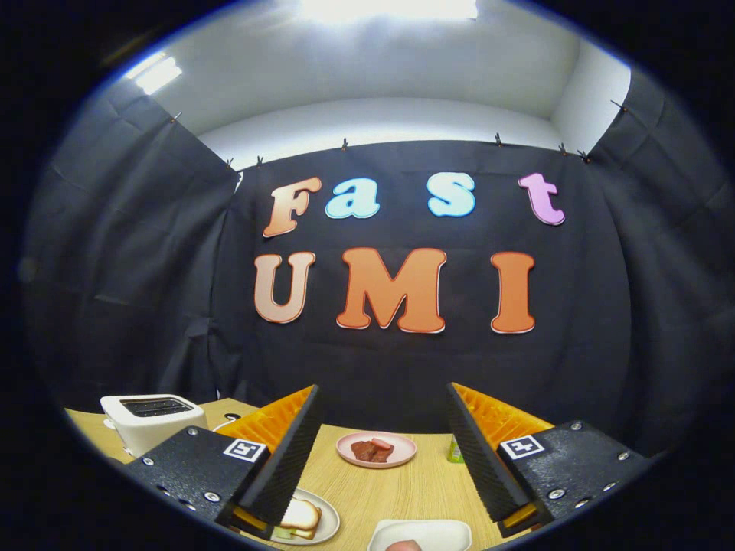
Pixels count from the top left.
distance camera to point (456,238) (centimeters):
87.2
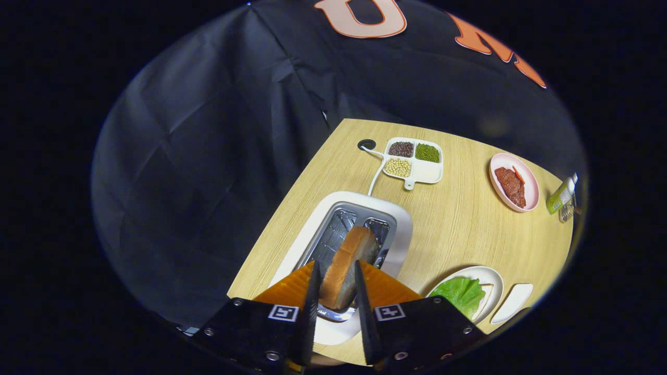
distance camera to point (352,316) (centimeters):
13.0
